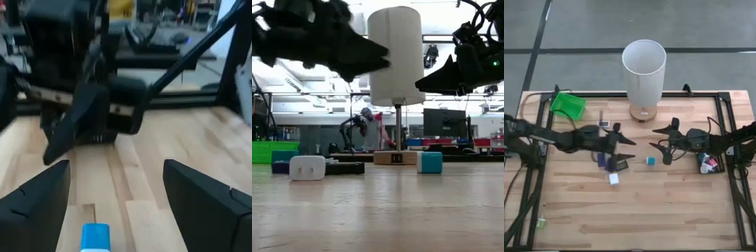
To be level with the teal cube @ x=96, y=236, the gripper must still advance 9cm.
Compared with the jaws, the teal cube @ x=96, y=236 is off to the left.
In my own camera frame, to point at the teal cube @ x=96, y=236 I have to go down.
